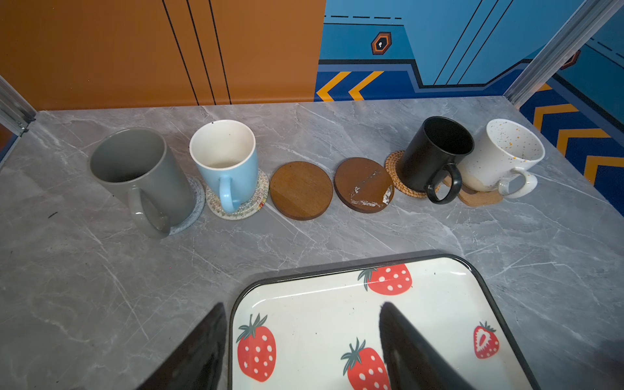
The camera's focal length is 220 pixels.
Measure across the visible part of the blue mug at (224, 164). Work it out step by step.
True span ≈ 7.8 cm
Opposite edges: (203, 178), (255, 146)
Span in the image = √((255 − 203)² + (178 − 146)²) = 61 px
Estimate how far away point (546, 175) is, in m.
0.463
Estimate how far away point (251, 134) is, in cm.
29.8
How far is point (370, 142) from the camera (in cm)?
46.8
